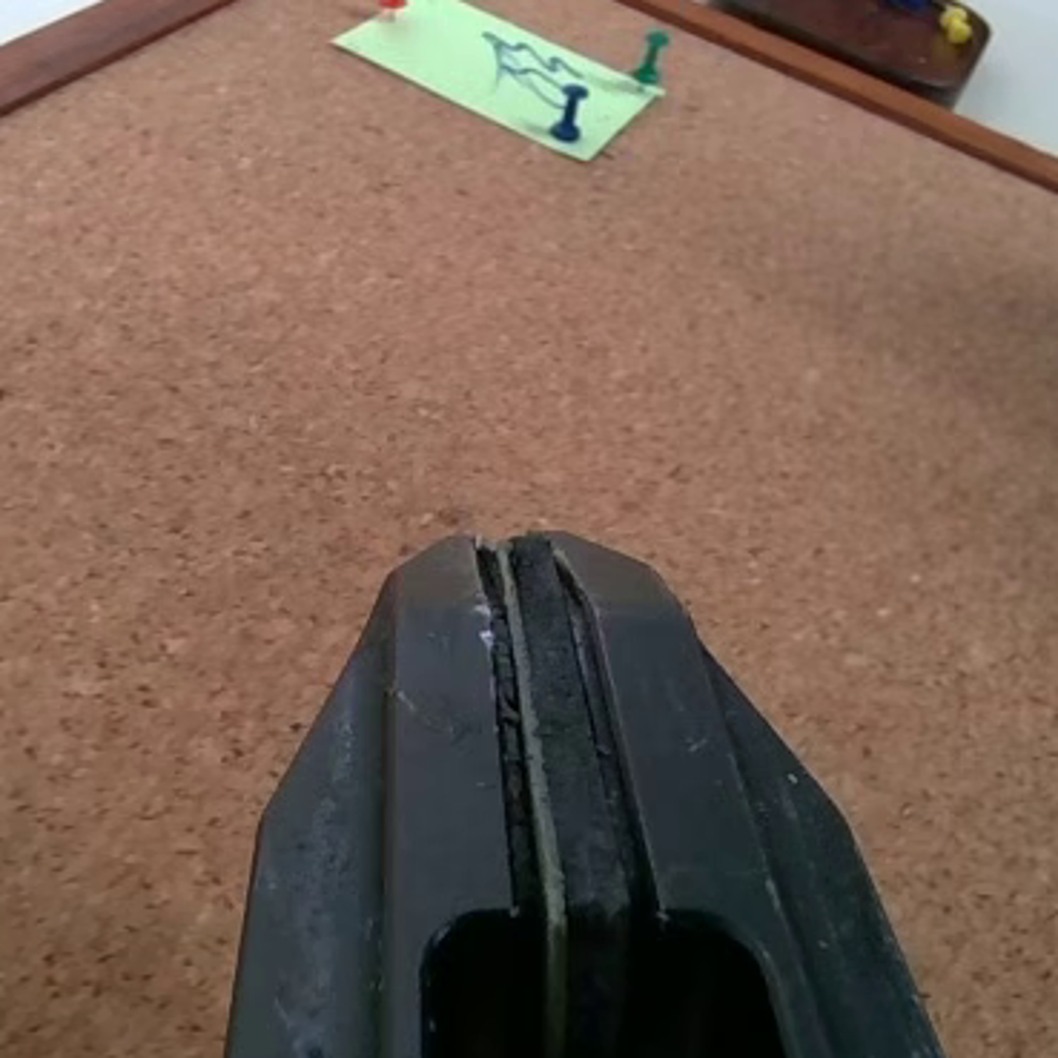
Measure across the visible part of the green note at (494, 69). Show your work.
Actual size ≈ 7.1 cm
Opposite edges: (375, 17), (625, 126)
Size in pixels = sqrt((625 - 375)^2 + (126 - 17)^2) = 273 px
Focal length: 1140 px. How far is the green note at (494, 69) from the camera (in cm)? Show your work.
Distance = focal length * actual size / size in pixels = 1140 * 7.1 / 273 = 29.6 cm
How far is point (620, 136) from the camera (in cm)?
27.6
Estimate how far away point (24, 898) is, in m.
0.125
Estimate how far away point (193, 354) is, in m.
0.192
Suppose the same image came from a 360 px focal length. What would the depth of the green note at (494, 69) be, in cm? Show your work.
Distance = focal length * actual size / size in pixels = 360 * 7.1 / 273 = 9.4 cm
